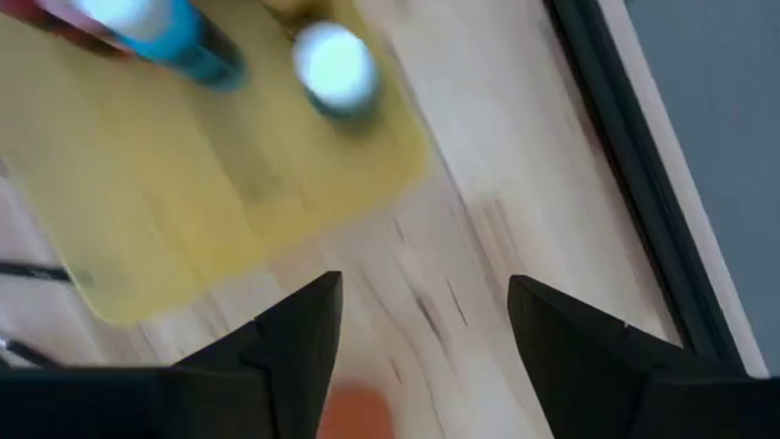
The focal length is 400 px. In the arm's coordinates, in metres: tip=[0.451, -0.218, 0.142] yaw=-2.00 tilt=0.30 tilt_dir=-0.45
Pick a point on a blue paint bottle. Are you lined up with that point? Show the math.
Blue paint bottle: pixel (163, 28)
Where the gripper would land: (405, 237)
Gap right in the image ≈ -0.107 m
Gap up in the image ≈ 0.097 m
Image right, in the arm's axes = (cos(yaw), sin(yaw)) = (cos(-2.00), sin(-2.00)) = (-0.416, -0.909)
Image up, in the arm's axes = (-sin(yaw), cos(yaw)) = (0.909, -0.416)
Move = gap right * image right + gap up * image up = -0.107 * (-0.416, -0.909) + 0.097 * (0.909, -0.416) = (0.133, 0.057) m
New position = tip + move = (0.451, -0.218) + (0.133, 0.057) = (0.584, -0.161) m
Length of the move = sqrt(0.133^2 + 0.057^2) = 0.145 m
Lined up (within 0.02 m)? 0.145 >= 0.02, so no
